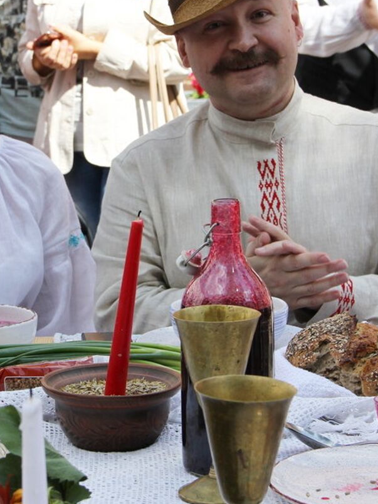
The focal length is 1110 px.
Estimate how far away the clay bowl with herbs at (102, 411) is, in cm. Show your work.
Edges: (42, 387), (180, 381)
Physical size: about 19.2 cm
Apparent size = sqrt((180 - 42)^2 + (387 - 381)^2) = 138 px
Distance = focal length * physical size / apparent size = 1110 * 19.2 / 138 = 154.4 cm
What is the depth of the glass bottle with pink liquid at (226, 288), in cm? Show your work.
Edges: (211, 202), (211, 466)
Physical size: about 34.9 cm
Apparent size = 466 - 202 = 264 px
Distance = focal length * physical size / apparent size = 1110 * 34.9 / 264 = 146.7 cm
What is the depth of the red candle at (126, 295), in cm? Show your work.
Edges: (133, 220), (114, 395)
Physical size: about 22.2 cm
Apparent size = sqrt((133 - 114)^2 + (395 - 220)^2) = 176 px
Distance = focal length * physical size / apparent size = 1110 * 22.2 / 176 = 140.0 cm
